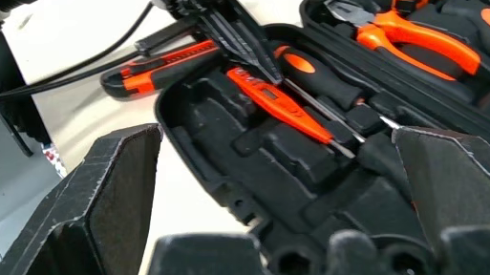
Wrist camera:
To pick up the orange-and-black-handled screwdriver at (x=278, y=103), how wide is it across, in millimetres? Something like 17 mm.
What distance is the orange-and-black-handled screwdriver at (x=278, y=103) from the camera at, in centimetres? Maybe 25.9 cm.
